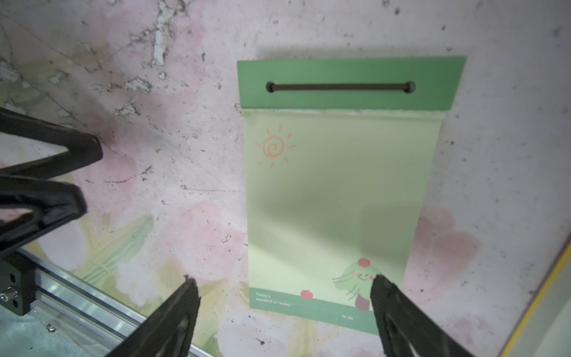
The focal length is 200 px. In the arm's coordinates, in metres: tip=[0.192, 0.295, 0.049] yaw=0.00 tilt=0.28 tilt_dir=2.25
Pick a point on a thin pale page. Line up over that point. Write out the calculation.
Thin pale page: at (337, 167)
Spot straight below the gripper: (291, 254)
Error right in the image ≈ 0.023 m
Error up in the image ≈ 0.051 m
Image right, in the arm's axes = (cos(yaw), sin(yaw)) = (cos(0.00), sin(0.00)) = (1.000, 0.000)
Image up, in the arm's axes = (-sin(yaw), cos(yaw)) = (0.000, 1.000)
Move = error right * image right + error up * image up = 0.023 * (1.000, 0.000) + 0.051 * (0.000, 1.000) = (0.023, 0.051) m
Target = tip + move = (0.192, 0.295) + (0.023, 0.051) = (0.215, 0.346) m
Length of the move = sqrt(0.023^2 + 0.051^2) = 0.056 m
Lined up already (within 0.02 m)? 0.056 >= 0.02, so no
